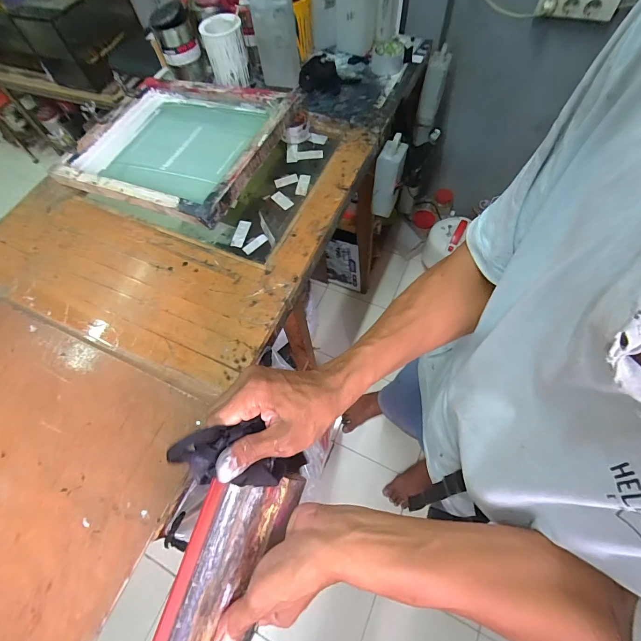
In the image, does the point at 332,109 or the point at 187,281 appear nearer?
the point at 187,281

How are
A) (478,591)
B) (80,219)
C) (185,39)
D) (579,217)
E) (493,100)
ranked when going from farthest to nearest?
1. (493,100)
2. (185,39)
3. (80,219)
4. (478,591)
5. (579,217)

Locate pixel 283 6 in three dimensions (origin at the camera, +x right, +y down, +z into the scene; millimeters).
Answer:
(-90, -757, 781)

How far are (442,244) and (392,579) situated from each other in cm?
131.0

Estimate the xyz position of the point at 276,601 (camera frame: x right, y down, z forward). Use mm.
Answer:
(-35, 220, 279)

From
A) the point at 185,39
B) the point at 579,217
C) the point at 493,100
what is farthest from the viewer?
the point at 493,100

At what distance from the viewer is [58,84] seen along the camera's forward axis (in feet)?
4.49

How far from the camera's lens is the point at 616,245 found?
0.20 metres

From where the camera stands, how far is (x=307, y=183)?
77.8cm

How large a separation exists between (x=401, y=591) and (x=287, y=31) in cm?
115.5

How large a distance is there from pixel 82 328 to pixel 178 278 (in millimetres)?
196

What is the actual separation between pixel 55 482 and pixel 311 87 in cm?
105.5

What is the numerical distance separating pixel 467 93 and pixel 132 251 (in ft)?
4.22

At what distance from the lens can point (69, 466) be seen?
21.00 inches

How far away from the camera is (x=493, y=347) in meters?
0.35

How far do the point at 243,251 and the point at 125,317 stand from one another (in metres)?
0.26

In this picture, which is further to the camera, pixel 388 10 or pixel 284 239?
pixel 388 10

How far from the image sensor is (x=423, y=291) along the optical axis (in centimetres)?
35.9

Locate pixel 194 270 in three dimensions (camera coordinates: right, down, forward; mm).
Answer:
(-257, -103, 685)

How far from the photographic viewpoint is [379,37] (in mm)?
1003

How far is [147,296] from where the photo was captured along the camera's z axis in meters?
0.67

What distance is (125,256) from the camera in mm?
712

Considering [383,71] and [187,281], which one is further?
[383,71]
